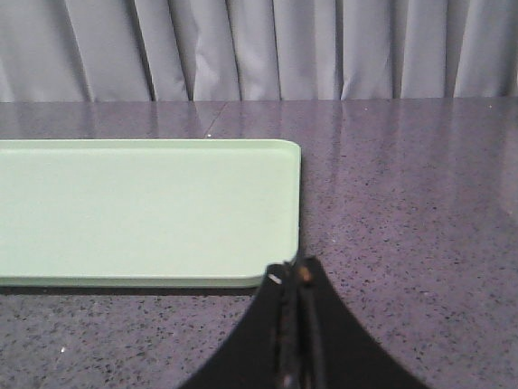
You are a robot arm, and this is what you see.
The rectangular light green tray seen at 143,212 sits 0.281 metres from the gripper's fingertips.
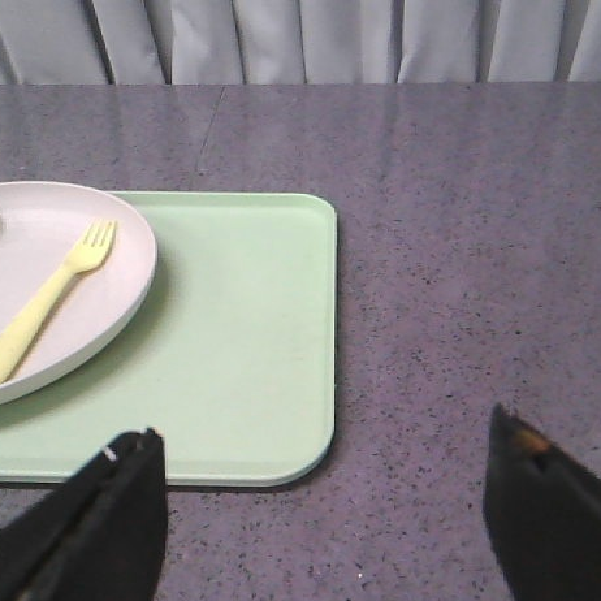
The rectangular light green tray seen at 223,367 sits 0.262 metres from the gripper's fingertips.
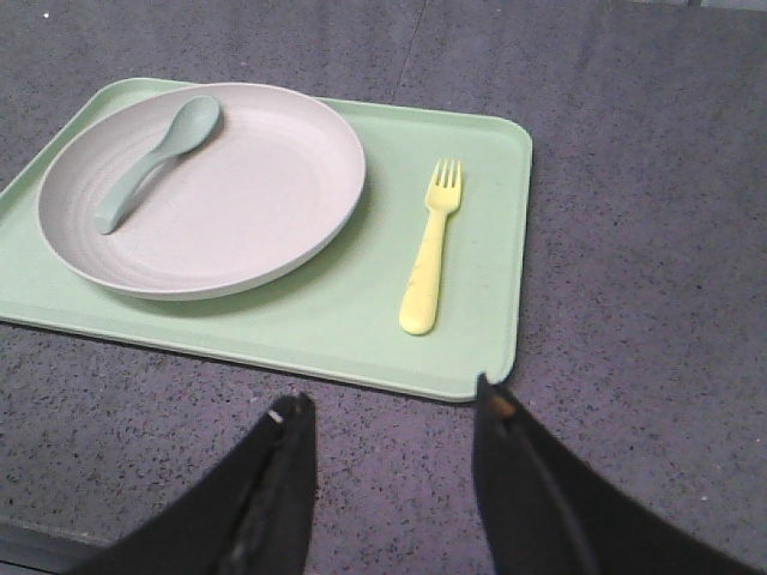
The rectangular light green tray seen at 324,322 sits 0.252 metres from the gripper's fingertips.
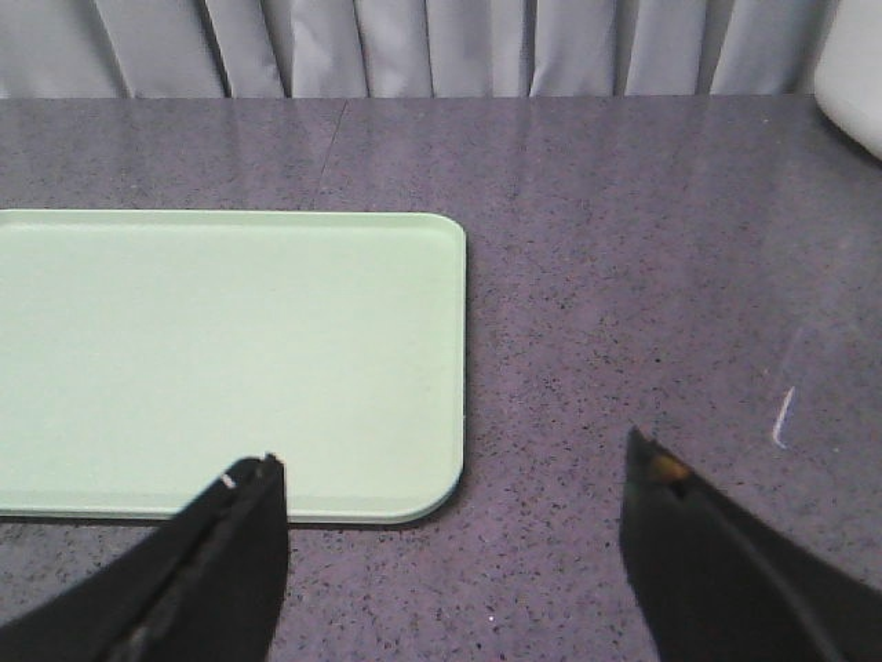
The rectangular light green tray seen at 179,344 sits 0.331 metres from the gripper's fingertips.
